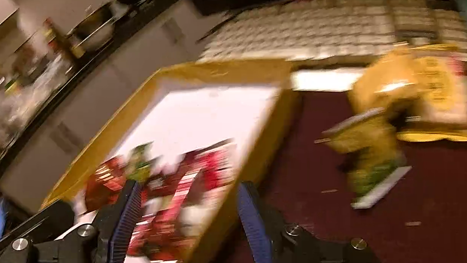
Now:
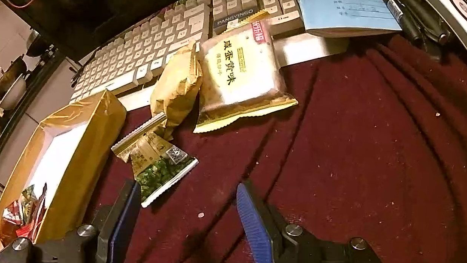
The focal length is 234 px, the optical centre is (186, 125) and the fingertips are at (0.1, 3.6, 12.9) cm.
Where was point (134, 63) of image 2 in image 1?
[310, 40]
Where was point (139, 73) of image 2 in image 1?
[322, 52]
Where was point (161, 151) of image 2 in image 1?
[392, 150]
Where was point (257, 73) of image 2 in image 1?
[458, 102]
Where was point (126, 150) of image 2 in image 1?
[345, 138]
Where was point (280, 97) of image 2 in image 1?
out of view
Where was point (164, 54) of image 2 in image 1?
[353, 43]
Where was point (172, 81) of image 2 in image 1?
[396, 79]
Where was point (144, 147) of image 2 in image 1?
[378, 141]
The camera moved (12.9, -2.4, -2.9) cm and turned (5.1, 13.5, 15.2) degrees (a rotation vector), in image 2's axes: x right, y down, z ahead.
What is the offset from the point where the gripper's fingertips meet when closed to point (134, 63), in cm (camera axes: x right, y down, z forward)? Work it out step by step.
In image 1: (310, 40)
Lens distortion: too large to triangulate
Depth by eye ~ 30.3 cm
Right of the camera ~ -7.0 cm
Down from the camera ~ -8.3 cm
From the fingertips = (right, down, depth) - fingertips = (-7.0, -8.3, 30.3) - (0.1, 3.6, 12.9) = (-7.1, -11.9, 17.4) cm
Would closing now pinch that exact spot? no
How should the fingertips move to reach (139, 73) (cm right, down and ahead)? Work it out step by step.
In image 1: (322, 52)
Lens distortion: too large to triangulate
Depth by eye ~ 28.0 cm
Right of the camera ~ -5.8 cm
Down from the camera ~ -6.4 cm
From the fingertips = (right, down, depth) - fingertips = (-5.8, -6.4, 28.0) - (0.1, 3.6, 12.9) = (-5.9, -10.0, 15.1) cm
Would closing now pinch that exact spot? no
